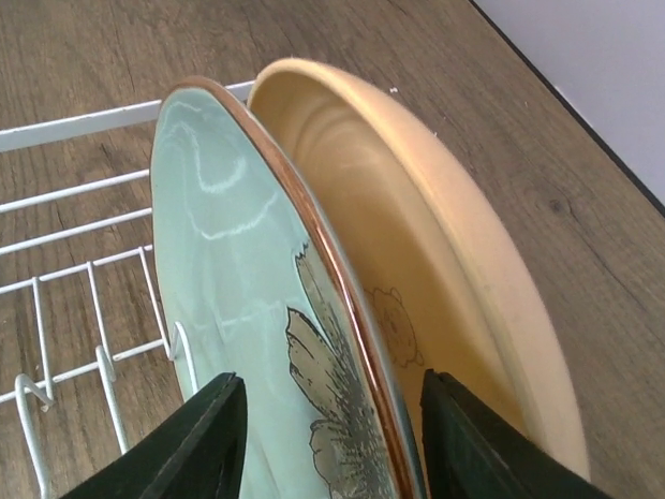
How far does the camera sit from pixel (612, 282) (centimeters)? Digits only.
32.6
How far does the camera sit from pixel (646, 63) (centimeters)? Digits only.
38.2
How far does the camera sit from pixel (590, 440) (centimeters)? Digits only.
26.6
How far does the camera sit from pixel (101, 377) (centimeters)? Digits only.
23.6
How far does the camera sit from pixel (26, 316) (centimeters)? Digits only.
24.7
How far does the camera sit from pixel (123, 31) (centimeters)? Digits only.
37.2
